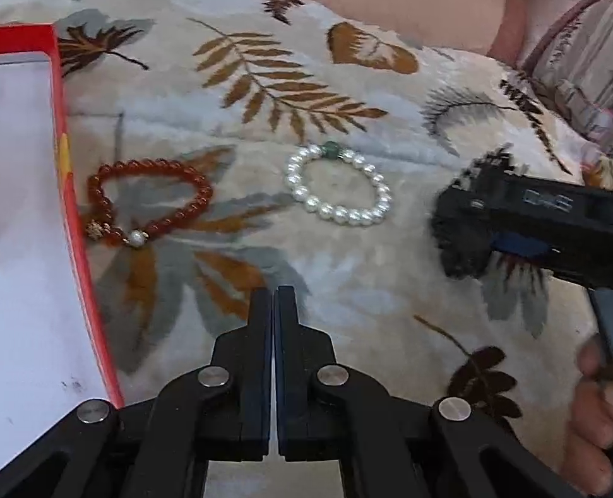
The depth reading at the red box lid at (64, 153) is 13.4 cm.
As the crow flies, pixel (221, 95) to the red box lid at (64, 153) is 13.9 cm.
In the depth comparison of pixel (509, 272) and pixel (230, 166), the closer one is pixel (230, 166).
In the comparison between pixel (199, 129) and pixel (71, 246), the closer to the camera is pixel (71, 246).
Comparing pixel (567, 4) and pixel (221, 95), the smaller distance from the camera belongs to pixel (221, 95).
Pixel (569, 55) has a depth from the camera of 54.1 cm.
